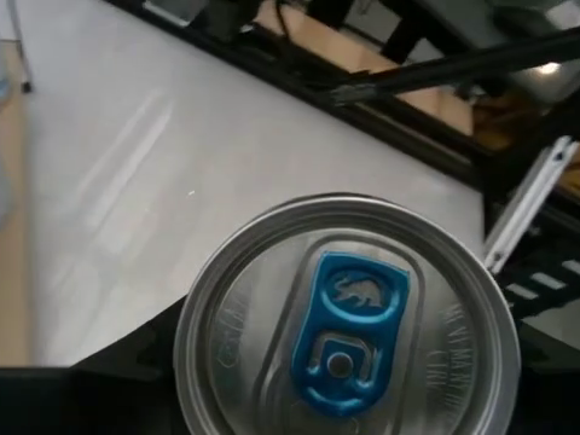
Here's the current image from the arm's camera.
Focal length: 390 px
- I need to know: is the surface at 469,76 over 6.5 inches from the camera?
- yes
- Is the surface at 207,338 nearer the camera than the surface at 351,29, or is it the reverse?
- the surface at 207,338
- Work out how far the surface at 4,86 is from the camera's viewpoint. Roughly is fine.
- around 10 inches
- Roughly how far is the surface at 207,338 from the surface at 469,76 in the actual scene? Roughly is fine.
- around 15 inches
- For the surface at 21,267 and the surface at 424,245, whose distance to the camera is larger?
- the surface at 21,267
- Is the surface at 307,353 nearer than 2 inches to the camera or not?
- no
- how far away is the surface at 307,353 from the surface at 21,267
Roughly is fine.
- around 9 inches
